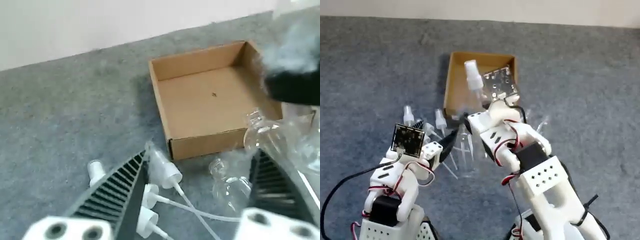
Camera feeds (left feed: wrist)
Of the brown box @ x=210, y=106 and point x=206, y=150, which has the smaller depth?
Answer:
point x=206, y=150
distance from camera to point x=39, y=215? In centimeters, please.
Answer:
Point x=39, y=215 sits about 23.0 cm away.
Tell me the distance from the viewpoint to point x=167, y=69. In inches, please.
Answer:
13.2 in.
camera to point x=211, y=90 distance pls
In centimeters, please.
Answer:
32.2 cm.
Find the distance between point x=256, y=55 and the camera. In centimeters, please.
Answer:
30.3 cm, roughly.
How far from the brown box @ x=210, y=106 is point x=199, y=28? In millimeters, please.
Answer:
The distance is about 221 mm.
